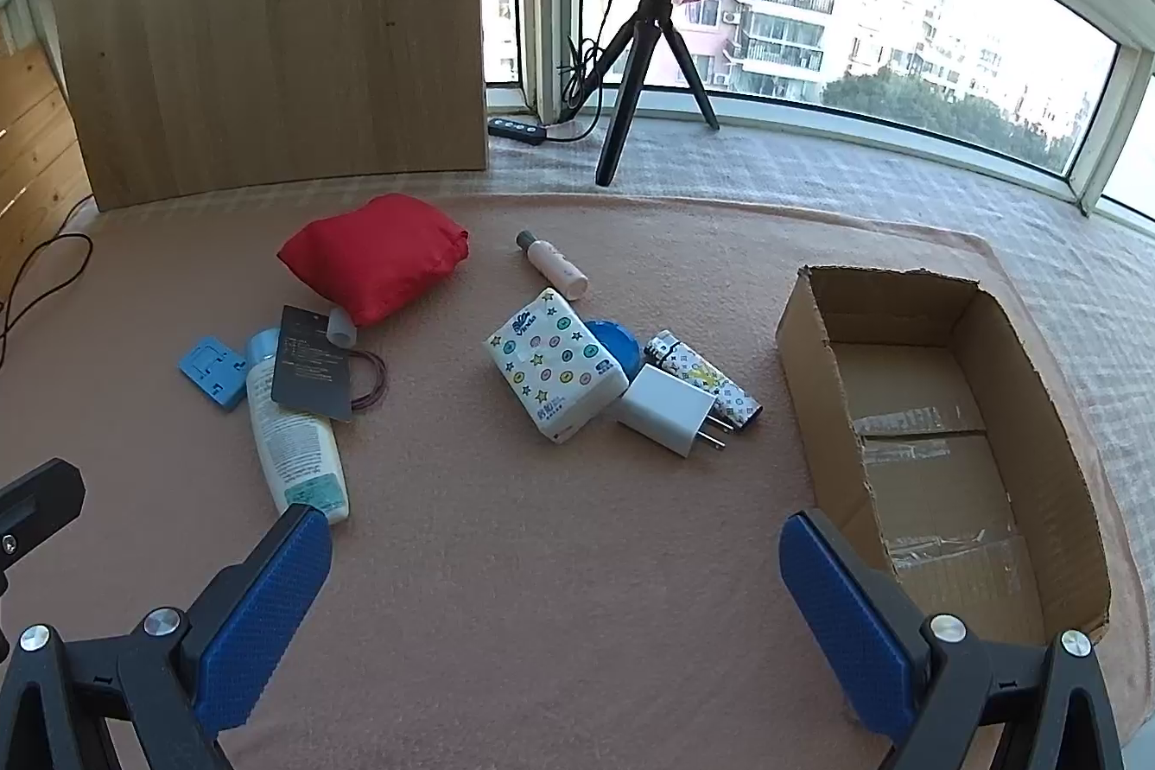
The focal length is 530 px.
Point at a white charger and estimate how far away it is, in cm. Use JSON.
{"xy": [658, 405], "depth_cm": 28.4}
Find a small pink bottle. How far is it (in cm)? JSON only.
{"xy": [548, 261], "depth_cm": 37.1}
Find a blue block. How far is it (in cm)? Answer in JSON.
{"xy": [216, 370], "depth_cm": 32.2}
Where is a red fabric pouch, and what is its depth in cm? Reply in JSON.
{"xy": [375, 257], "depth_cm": 33.2}
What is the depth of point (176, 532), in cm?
25.1
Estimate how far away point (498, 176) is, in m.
0.479
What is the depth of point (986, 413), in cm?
28.3
